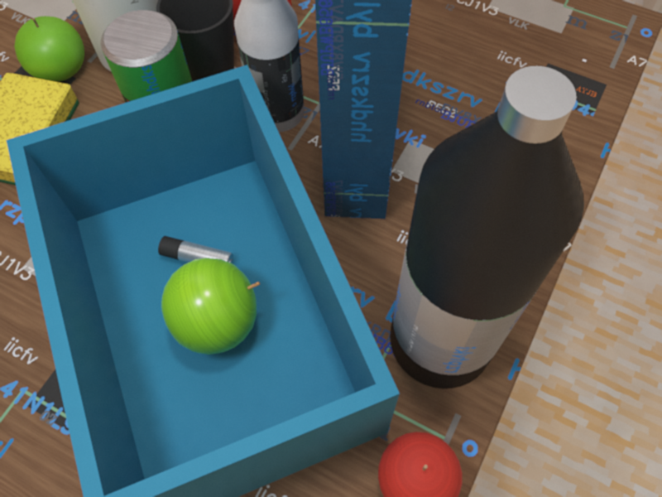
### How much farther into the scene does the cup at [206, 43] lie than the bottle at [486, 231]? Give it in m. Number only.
0.304

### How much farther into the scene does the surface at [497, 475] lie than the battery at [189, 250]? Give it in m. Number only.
0.573

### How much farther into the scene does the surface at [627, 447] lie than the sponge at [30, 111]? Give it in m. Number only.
0.526

